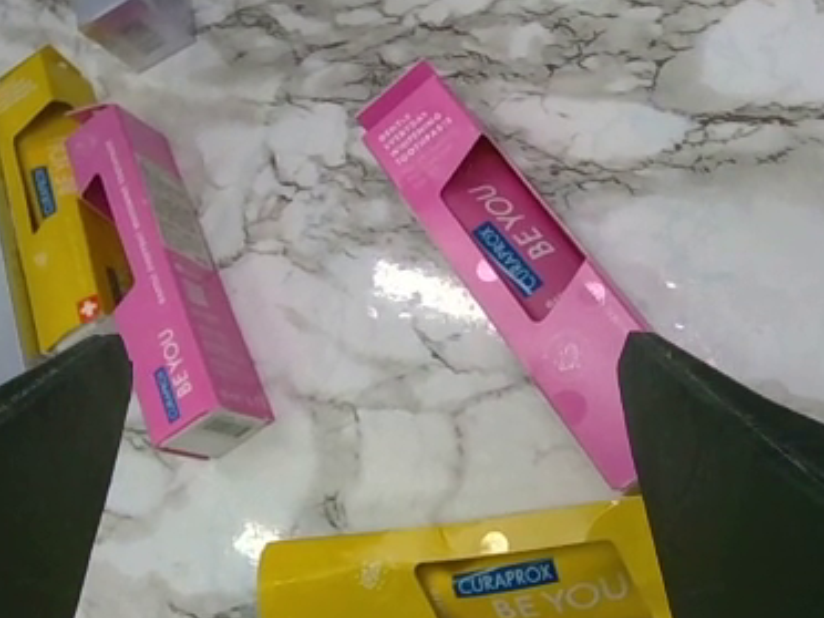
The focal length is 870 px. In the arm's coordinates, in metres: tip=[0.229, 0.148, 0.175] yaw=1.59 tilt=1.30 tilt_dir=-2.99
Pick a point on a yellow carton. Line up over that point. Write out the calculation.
Yellow carton: at (563, 568)
Going straight down, the gripper lands at: (600, 472)
Offset right in the picture ≈ -0.007 m
Offset up in the picture ≈ -0.031 m
Picture right, in the arm's axes = (cos(yaw), sin(yaw)) = (cos(1.59), sin(1.59)) = (-0.019, 1.000)
Picture up, in the arm's axes = (-sin(yaw), cos(yaw)) = (-1.000, -0.019)
Move = offset right × picture right + offset up × picture up = -0.007 × (-0.019, 1.000) + (-0.031) × (-1.000, -0.019) = (0.031, -0.006) m
New position = tip + move = (0.229, 0.148) + (0.031, -0.006) = (0.260, 0.142) m
Distance to move = √(0.031² + (-0.006)²) = 0.032 m
Lined up to begin with (within 0.02 m)? 0.032 ≥ 0.02, so no
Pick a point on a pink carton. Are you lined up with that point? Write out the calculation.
Pink carton: at (534, 280)
Going straight down, the gripper lands at: (600, 472)
Offset right in the picture ≈ -0.008 m
Offset up in the picture ≈ 0.058 m
Picture right, in the arm's axes = (cos(yaw), sin(yaw)) = (cos(1.59), sin(1.59)) = (-0.019, 1.000)
Picture up, in the arm's axes = (-sin(yaw), cos(yaw)) = (-1.000, -0.019)
Move = offset right × picture right + offset up × picture up = -0.008 × (-0.019, 1.000) + 0.058 × (-1.000, -0.019) = (-0.058, -0.009) m
New position = tip + move = (0.229, 0.148) + (-0.058, -0.009) = (0.171, 0.139) m
Distance to move = √((-0.058)² + (-0.009)²) = 0.059 m
Lined up (within 0.02 m)? 0.059 ≥ 0.02, so no
